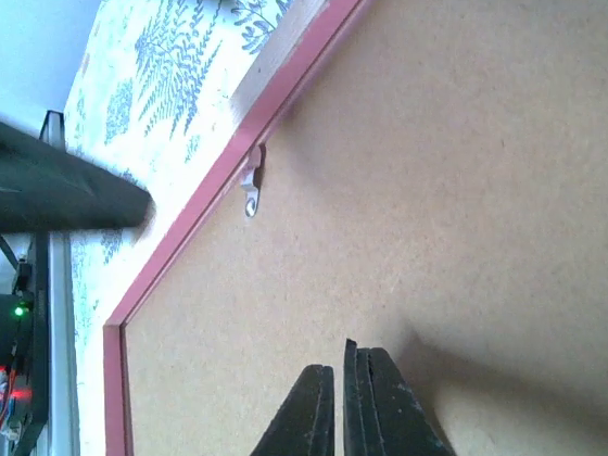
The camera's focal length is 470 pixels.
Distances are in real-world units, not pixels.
How much distance lies between the spot at 413,131 and the spot at 210,358, point to point? around 104 mm
How far is the spot at 116,318 from where the picture was taken? around 235 mm
Camera-to-spot at 445,189 range? around 93 mm
which is nearer, the spot at 261,296 or the spot at 413,131 the spot at 413,131
